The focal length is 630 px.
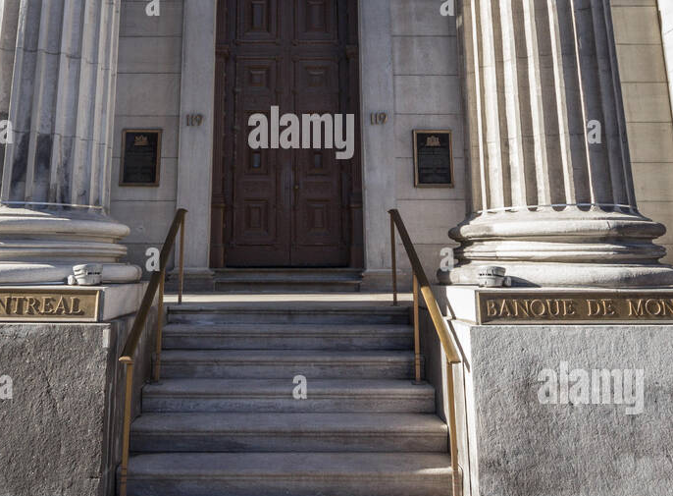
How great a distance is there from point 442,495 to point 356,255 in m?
4.91

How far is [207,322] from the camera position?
662 centimetres

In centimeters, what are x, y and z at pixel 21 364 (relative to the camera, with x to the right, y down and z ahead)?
(-223, 81, 440)

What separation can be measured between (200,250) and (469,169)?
457 cm

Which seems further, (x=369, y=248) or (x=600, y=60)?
(x=369, y=248)

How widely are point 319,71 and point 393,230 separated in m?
3.36

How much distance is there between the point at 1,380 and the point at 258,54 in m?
6.80

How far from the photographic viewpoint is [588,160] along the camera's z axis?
5.14 m

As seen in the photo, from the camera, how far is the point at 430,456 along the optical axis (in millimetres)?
5188

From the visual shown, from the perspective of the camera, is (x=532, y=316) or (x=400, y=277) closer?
(x=532, y=316)

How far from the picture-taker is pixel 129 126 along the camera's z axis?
925cm

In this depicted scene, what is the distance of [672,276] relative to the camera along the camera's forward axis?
16.3 feet

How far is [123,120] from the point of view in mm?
9256

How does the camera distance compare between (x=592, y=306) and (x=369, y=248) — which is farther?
(x=369, y=248)

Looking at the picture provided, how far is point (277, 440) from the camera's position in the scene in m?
5.20

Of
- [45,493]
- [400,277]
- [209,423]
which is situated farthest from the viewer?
[400,277]

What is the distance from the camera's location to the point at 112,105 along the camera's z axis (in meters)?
5.67

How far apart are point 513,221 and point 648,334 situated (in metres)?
1.23

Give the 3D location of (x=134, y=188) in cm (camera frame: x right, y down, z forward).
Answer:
(-306, -92, 925)

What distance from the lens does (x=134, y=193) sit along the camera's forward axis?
30.3 ft

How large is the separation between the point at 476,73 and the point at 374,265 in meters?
4.09

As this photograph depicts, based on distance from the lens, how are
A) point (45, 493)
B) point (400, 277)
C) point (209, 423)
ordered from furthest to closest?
point (400, 277), point (209, 423), point (45, 493)

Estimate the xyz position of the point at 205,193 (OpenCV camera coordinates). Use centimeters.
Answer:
(-197, -83, 923)
